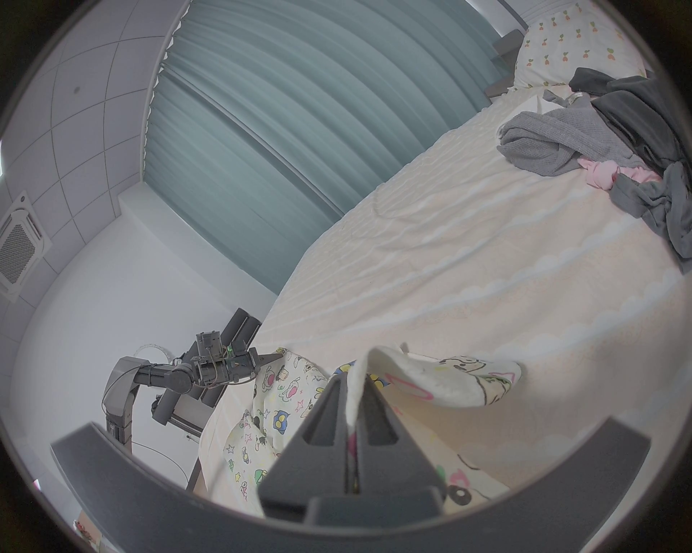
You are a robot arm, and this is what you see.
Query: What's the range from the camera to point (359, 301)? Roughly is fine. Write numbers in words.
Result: thirty-six centimetres
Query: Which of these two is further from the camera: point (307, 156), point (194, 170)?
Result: point (194, 170)
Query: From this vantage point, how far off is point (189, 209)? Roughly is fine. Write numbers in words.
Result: one hundred eighty-three centimetres
